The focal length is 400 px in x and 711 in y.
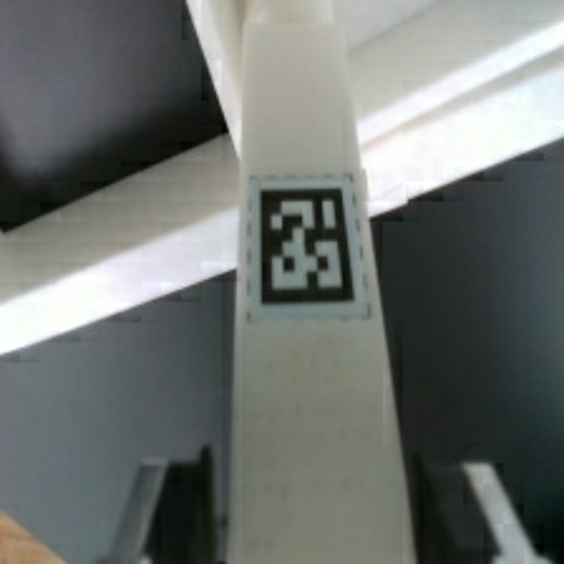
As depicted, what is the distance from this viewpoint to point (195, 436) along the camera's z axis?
31.5 cm

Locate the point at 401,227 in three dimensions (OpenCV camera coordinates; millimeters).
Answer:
(63, -15, 216)

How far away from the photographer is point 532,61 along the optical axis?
0.14 m

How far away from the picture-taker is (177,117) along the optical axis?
18.2 cm

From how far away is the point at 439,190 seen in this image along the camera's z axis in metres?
0.20

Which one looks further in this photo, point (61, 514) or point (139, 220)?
point (61, 514)

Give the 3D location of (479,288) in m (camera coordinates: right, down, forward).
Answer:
(0.117, 0.004, 0.241)

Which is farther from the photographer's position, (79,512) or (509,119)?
(79,512)

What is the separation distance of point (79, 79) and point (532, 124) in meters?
0.18

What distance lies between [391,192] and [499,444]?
23.4 cm

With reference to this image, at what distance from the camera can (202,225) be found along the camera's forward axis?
0.556 ft

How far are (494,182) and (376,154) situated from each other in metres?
0.09

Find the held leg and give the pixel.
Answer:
(308, 328)

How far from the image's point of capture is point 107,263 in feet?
0.58

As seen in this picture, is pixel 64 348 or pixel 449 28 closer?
pixel 449 28

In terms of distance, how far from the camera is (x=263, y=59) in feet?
0.34

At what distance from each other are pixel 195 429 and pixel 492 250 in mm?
219

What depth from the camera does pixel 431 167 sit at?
16.1cm
